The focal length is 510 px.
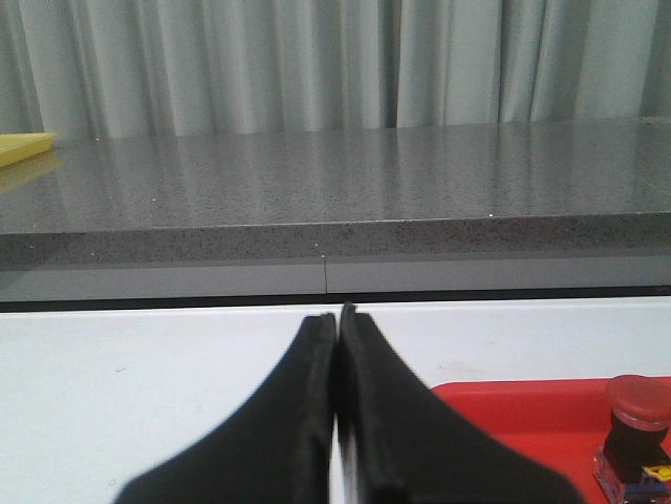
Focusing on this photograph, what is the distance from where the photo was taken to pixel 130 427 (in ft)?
1.347

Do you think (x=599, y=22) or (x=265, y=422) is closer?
(x=265, y=422)

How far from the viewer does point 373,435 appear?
70 millimetres

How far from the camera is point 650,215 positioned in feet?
1.712

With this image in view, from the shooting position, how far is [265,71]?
109.7 cm

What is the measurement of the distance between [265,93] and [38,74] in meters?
0.470

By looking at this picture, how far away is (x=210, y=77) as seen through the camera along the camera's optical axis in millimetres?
1127

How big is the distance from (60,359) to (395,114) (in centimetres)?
81.9

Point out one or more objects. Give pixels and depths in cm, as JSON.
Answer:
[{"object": "red button", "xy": [639, 435], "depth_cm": 30.4}]

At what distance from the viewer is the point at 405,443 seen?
0.221 ft

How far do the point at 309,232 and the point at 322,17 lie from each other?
641mm

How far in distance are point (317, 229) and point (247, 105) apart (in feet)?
2.070

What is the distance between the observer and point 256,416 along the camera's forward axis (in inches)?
2.99

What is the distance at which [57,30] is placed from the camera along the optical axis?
1076mm

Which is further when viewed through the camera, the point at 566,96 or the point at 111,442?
the point at 566,96

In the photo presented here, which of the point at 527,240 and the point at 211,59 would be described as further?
the point at 211,59

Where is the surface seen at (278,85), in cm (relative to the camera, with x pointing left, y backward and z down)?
(12.6, -112.0, -31.1)

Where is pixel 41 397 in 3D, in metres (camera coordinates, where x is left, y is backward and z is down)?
(0.258, -0.454, 0.148)
